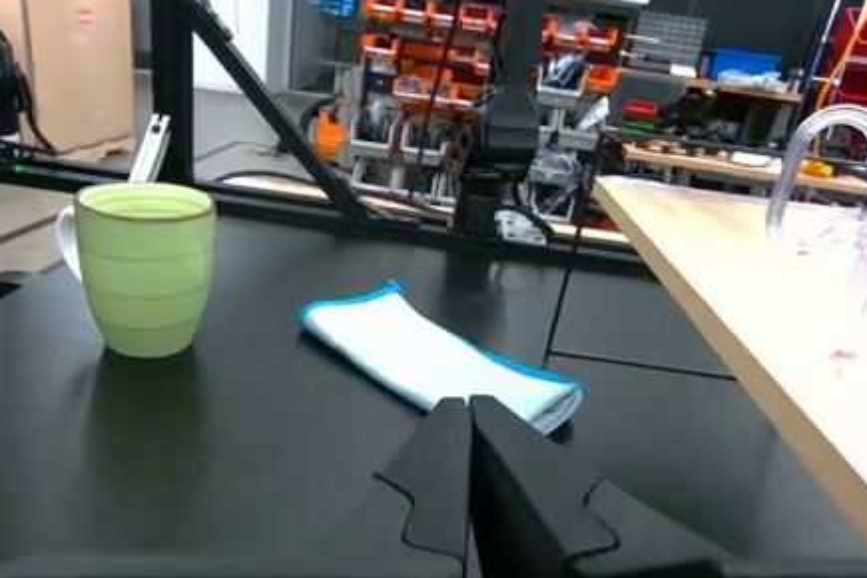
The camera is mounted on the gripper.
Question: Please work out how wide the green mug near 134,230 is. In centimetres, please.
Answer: roughly 9.1 centimetres

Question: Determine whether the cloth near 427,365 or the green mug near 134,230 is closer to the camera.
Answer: the green mug

